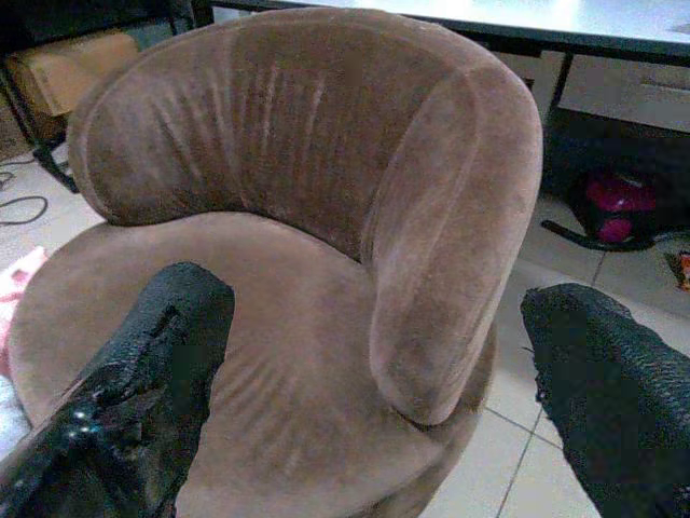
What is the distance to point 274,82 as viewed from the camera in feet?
2.542

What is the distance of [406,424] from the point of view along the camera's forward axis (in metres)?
0.546

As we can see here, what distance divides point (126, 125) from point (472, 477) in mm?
931

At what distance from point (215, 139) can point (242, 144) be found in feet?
0.182

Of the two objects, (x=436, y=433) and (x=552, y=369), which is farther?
(x=436, y=433)

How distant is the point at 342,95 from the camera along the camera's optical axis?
2.316 feet

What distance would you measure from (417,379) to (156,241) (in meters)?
0.563

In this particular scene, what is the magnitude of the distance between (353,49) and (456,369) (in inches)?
20.66

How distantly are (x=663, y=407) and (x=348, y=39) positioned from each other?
2.459 ft

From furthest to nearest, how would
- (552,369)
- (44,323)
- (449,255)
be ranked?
1. (44,323)
2. (449,255)
3. (552,369)

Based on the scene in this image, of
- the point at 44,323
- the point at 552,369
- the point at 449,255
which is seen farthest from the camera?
the point at 44,323

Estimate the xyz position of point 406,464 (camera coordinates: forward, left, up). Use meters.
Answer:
(0.521, -0.074, -0.248)

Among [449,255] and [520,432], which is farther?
[520,432]

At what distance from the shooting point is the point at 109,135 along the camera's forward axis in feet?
2.592

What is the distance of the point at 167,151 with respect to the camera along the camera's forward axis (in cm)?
83.2

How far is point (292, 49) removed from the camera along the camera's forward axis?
0.759 m

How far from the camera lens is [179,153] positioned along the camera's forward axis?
0.840 m

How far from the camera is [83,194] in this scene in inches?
33.04

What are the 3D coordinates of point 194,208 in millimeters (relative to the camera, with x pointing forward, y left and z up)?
(902, 310, 97)

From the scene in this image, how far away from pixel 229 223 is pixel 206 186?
0.314 ft

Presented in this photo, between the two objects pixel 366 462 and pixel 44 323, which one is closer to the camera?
pixel 366 462

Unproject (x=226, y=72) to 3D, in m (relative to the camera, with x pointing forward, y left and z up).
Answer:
(0.806, 0.218, 0.338)

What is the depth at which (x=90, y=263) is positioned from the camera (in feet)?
2.450
